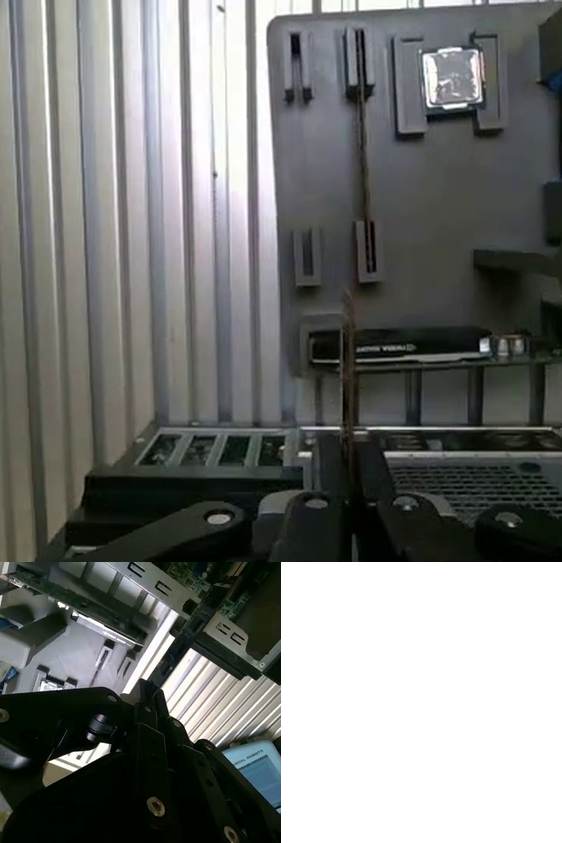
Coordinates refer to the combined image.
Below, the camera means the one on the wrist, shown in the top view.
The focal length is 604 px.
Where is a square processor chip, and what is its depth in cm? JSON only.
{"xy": [453, 76], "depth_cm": 34.4}
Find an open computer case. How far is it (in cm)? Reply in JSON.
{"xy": [549, 471], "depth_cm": 30.7}
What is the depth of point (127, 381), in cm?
37.5
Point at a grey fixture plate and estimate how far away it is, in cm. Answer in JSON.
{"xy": [425, 215], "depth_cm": 36.2}
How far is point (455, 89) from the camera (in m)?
0.344
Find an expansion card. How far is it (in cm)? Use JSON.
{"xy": [532, 353], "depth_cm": 29.6}
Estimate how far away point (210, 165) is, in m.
0.364
